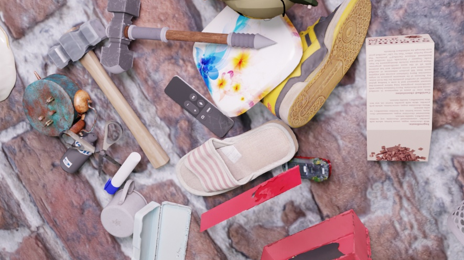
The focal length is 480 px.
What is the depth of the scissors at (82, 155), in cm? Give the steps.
Edge pixels: (59, 160), (121, 136)
Actual span parallel to the image plane ~ 13.5 cm
Span in the image = sqrt((121 - 59)**2 + (160 - 136)**2) = 66 px
Depth = focal length * actual span / span in the image = 480 * 13.5 / 66 = 98.2 cm
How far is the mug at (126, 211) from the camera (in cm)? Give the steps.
Edge pixels: (139, 192), (108, 233)
Actual span parallel to the image plane ~ 10.7 cm
Span in the image = sqrt((139 - 108)**2 + (233 - 192)**2) = 51 px
Depth = focal length * actual span / span in the image = 480 * 10.7 / 51 = 100.7 cm
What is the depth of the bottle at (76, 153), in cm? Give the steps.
Edge pixels: (96, 134), (63, 170)
Actual span parallel to the image plane ~ 10.3 cm
Span in the image = sqrt((96 - 63)**2 + (170 - 134)**2) = 49 px
Depth = focal length * actual span / span in the image = 480 * 10.3 / 49 = 100.9 cm
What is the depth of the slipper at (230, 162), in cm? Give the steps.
Edge pixels: (179, 182), (294, 133)
Actual span parallel to the image plane ~ 23.6 cm
Span in the image = sqrt((294 - 179)**2 + (182 - 133)**2) = 125 px
Depth = focal length * actual span / span in the image = 480 * 23.6 / 125 = 90.6 cm
